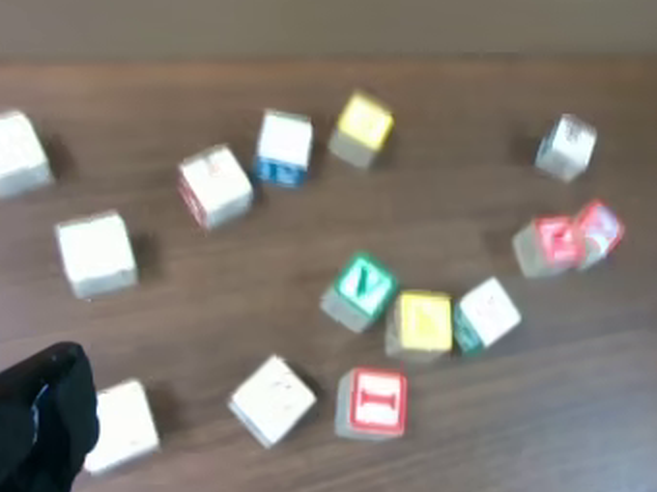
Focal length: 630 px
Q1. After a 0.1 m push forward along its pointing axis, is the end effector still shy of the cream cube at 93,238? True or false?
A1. true

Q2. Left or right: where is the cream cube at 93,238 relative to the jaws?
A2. left

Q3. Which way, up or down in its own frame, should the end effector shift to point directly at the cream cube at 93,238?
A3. down

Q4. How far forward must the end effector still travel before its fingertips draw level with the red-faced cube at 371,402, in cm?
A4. 16.5 cm

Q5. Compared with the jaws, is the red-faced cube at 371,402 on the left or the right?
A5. left

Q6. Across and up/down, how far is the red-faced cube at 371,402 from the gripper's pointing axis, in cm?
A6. 1.5 cm left, 18.7 cm down

